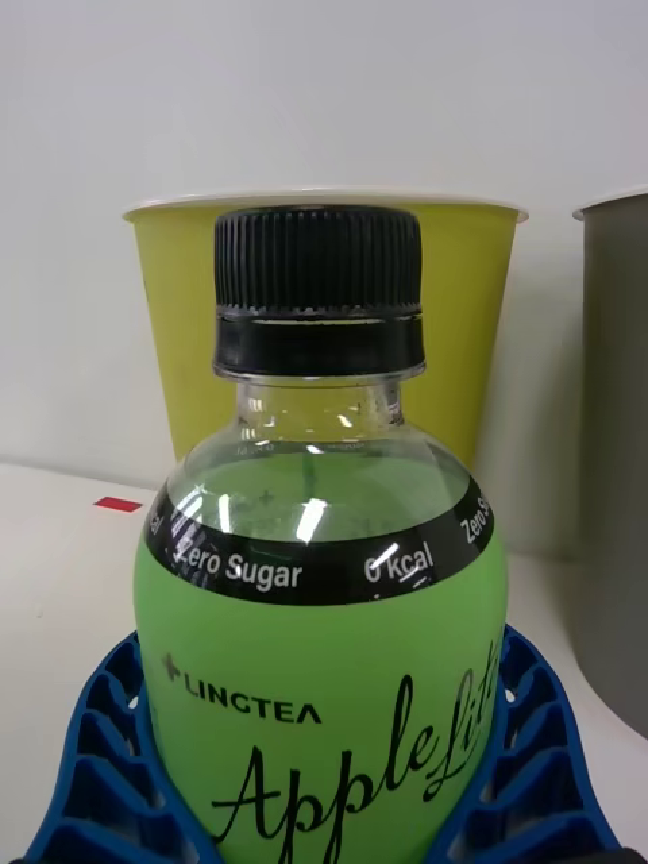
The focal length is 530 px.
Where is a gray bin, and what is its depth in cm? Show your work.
Pixel: (610, 618)
Opposite edges: (610, 199), (610, 706)
Span in pixels = 706 - 199 = 507 px
Real span ≈ 22.8 cm
Distance = focal length × real span / span in pixels = 530 × 22.8 / 507 = 23.8 cm
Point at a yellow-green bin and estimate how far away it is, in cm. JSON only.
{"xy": [466, 257], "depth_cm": 21.2}
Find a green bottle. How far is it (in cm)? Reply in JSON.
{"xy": [320, 618], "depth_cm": 7.8}
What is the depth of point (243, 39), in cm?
35.2
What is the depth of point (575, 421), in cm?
35.3
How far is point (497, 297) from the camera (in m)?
0.246
